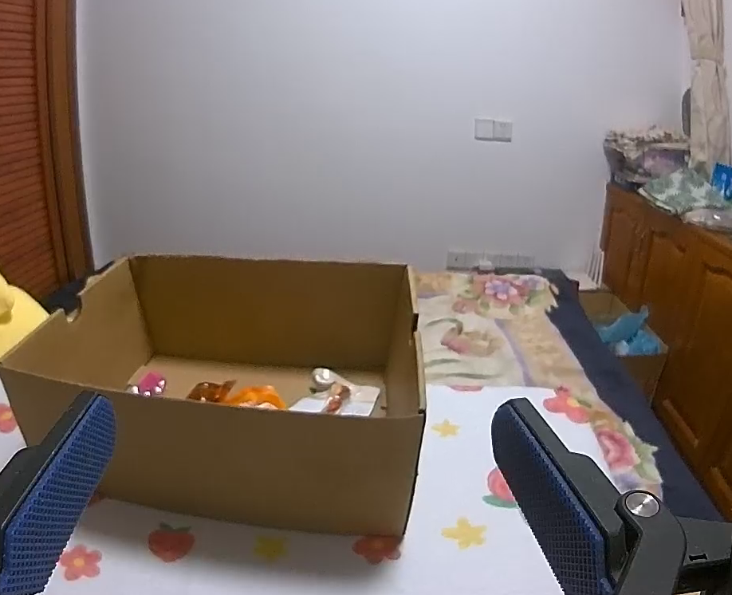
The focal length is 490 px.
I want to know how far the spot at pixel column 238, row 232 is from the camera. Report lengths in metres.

about 2.220 metres

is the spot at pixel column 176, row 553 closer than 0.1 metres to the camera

no

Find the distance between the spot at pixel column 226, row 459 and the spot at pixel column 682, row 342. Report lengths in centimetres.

about 166.8 centimetres

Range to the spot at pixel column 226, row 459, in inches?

about 11.6 inches

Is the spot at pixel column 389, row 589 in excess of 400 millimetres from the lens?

no

